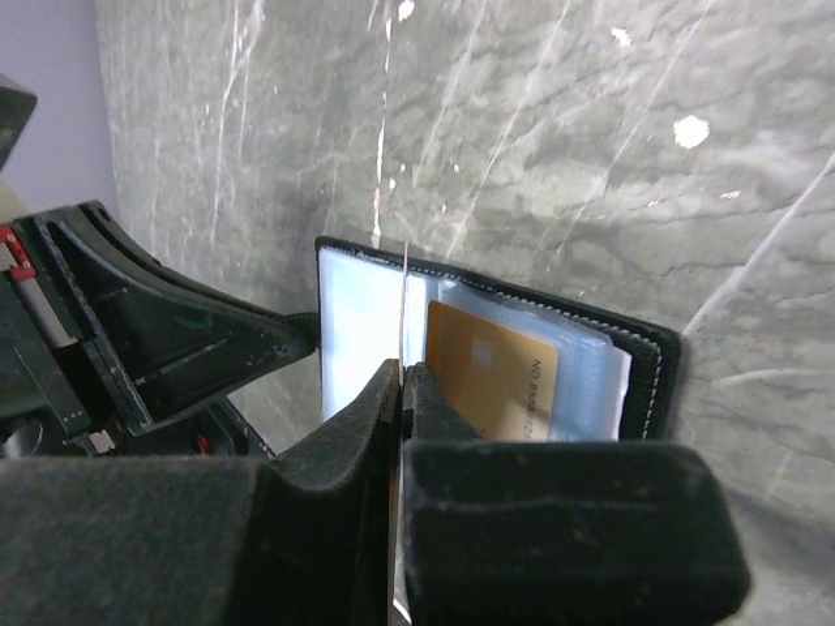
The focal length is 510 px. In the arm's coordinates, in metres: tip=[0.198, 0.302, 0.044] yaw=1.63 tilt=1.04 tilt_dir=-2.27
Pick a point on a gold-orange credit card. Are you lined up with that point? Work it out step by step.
Gold-orange credit card: at (493, 372)
Going straight down, the gripper lands at: (474, 351)
Gap right in the image ≈ 0.009 m
Gap up in the image ≈ -0.005 m
Image right, in the arm's axes = (cos(yaw), sin(yaw)) = (cos(1.63), sin(1.63)) = (-0.059, 0.998)
Image up, in the arm's axes = (-sin(yaw), cos(yaw)) = (-0.998, -0.059)
Move = gap right · image right + gap up · image up = 0.009 · (-0.059, 0.998) + (-0.005) · (-0.998, -0.059) = (0.004, 0.009) m
Goal = tip + move = (0.198, 0.302) + (0.004, 0.009) = (0.202, 0.311) m
Distance to move = √(0.004² + 0.009²) = 0.010 m
Lined up (within 0.02 m)? 0.010 < 0.02, so yes
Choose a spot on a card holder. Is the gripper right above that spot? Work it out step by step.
Card holder: at (630, 355)
Going straight down, the gripper lands at: (474, 351)
Gap right in the image ≈ 0.049 m
Gap up in the image ≈ 0.010 m
Image right, in the arm's axes = (cos(yaw), sin(yaw)) = (cos(1.63), sin(1.63)) = (-0.059, 0.998)
Image up, in the arm's axes = (-sin(yaw), cos(yaw)) = (-0.998, -0.059)
Move = gap right · image right + gap up · image up = 0.049 · (-0.059, 0.998) + 0.010 · (-0.998, -0.059) = (-0.013, 0.048) m
Goal = tip + move = (0.198, 0.302) + (-0.013, 0.048) = (0.185, 0.350) m
Distance to move = √((-0.013)² + 0.048²) = 0.050 m
Lined up (within 0.02 m)? 0.050 ≥ 0.02, so no
